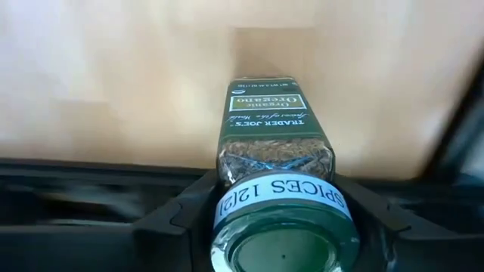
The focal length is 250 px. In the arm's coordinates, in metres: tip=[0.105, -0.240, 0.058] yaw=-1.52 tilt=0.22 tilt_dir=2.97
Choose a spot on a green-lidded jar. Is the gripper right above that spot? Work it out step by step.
Green-lidded jar: at (284, 230)
Where the gripper would land: (264, 113)
Gap right in the picture ≈ 0.003 m
Gap up in the picture ≈ 0.018 m (measured parallel to the ground, though from here the point appears below the landing spot)
Picture right, in the arm's axes = (cos(yaw), sin(yaw)) = (cos(-1.52), sin(-1.52)) = (0.051, -0.999)
Picture up, in the arm's axes = (-sin(yaw), cos(yaw)) = (0.999, 0.051)
Move = gap right × picture right + gap up × picture up = 0.003 × (0.051, -0.999) + 0.018 × (0.999, 0.051) = (0.018, -0.002) m
Target = tip + move = (0.105, -0.240) + (0.018, -0.002) = (0.123, -0.242) m
Length of the move = √(0.018² + (-0.002)²) = 0.018 m
Lined up (within 0.02 m)? 0.018 < 0.02, so yes
